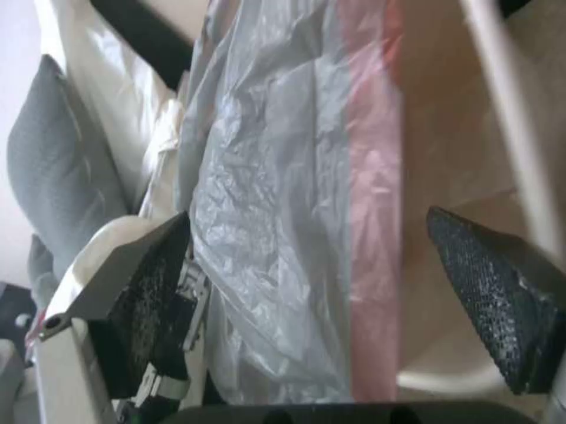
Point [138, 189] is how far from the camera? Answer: 528 mm
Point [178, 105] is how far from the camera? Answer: 562 mm
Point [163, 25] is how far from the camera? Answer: 636 mm
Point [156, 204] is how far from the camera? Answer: 457 mm
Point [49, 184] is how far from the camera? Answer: 452 mm
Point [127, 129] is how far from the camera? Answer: 514 mm
